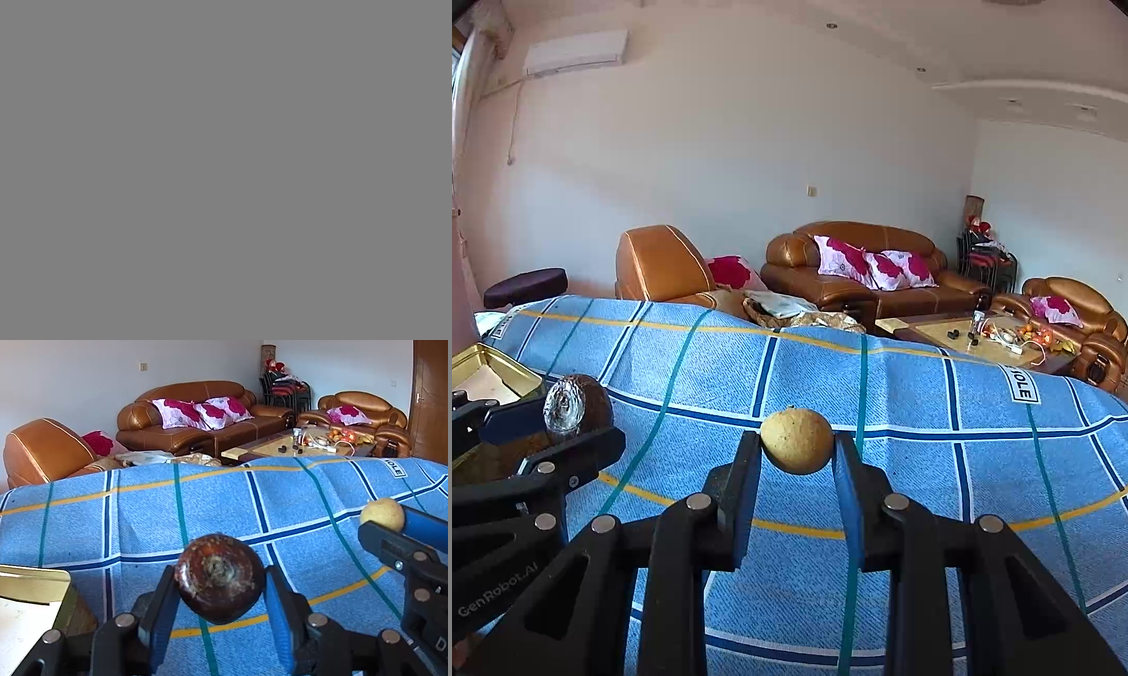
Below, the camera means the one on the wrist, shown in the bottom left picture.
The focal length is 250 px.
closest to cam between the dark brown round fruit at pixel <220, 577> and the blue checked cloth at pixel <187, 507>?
dark brown round fruit
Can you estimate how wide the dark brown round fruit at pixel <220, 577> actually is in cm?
3.9
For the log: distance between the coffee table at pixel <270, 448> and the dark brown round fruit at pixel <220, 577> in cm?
160.2
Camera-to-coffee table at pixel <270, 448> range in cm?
161.2
